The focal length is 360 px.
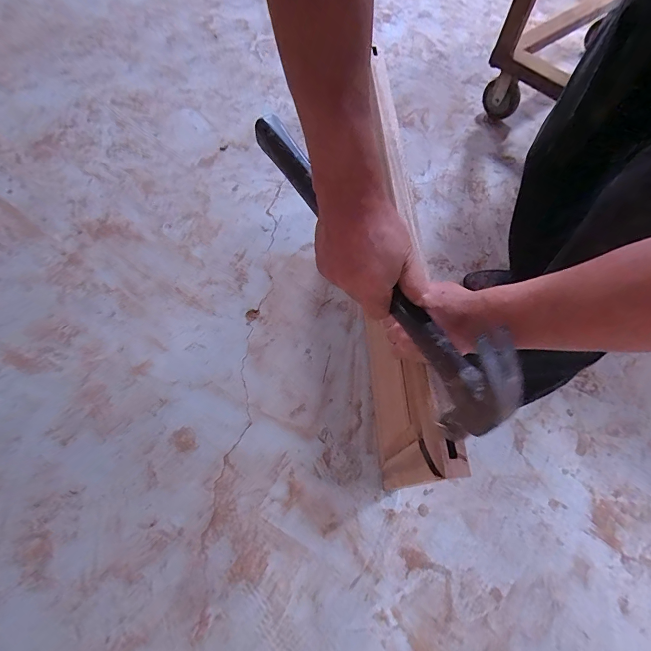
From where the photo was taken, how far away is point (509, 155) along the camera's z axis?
1.07 m

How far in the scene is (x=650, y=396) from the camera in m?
0.74

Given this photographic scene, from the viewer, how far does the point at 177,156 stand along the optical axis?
107.6 cm

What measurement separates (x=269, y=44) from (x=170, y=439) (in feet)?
4.44

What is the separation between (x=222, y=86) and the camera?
120.1 centimetres

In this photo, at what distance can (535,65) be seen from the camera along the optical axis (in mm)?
992

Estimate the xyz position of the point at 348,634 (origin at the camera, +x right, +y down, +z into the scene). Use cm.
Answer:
(3.7, 48.8, 56.6)

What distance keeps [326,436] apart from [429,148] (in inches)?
35.43

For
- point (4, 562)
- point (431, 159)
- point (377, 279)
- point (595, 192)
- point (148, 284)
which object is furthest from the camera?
point (431, 159)

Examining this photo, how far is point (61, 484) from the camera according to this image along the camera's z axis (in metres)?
0.66

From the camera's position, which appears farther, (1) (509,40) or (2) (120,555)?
(1) (509,40)

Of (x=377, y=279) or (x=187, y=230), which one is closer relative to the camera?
(x=377, y=279)

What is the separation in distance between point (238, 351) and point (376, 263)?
1.811 feet

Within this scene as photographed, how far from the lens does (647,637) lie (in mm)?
563

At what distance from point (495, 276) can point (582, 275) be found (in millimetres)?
578

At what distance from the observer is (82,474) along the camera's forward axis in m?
0.66

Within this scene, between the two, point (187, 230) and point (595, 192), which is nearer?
point (595, 192)

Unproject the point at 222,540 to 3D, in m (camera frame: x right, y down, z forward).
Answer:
(-0.180, 0.375, 0.625)

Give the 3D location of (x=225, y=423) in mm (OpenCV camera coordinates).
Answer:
(-201, 197, 716)

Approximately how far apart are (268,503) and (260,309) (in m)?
0.41

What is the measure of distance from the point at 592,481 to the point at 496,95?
40.95 inches

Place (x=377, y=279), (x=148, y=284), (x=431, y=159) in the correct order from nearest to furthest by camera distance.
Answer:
(x=377, y=279) < (x=148, y=284) < (x=431, y=159)

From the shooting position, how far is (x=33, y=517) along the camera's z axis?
632 millimetres
